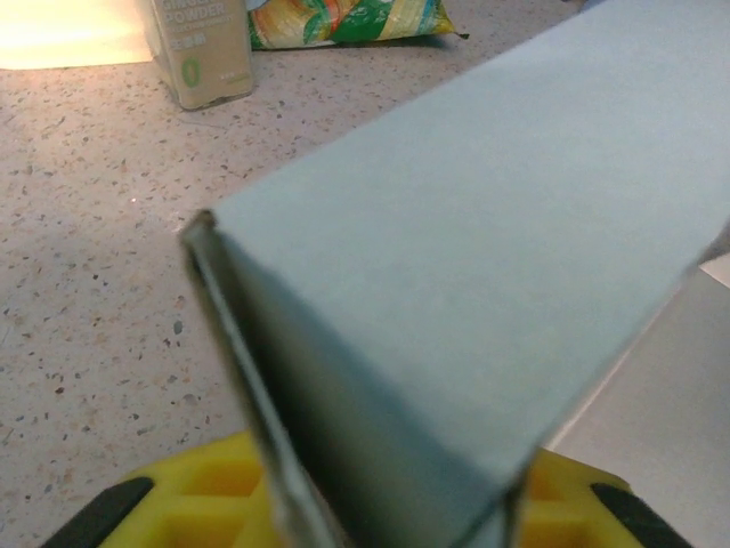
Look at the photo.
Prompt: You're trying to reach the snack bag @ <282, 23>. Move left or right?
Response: The answer is left.

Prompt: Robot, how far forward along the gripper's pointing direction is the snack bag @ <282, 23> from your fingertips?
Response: Still 231 mm.

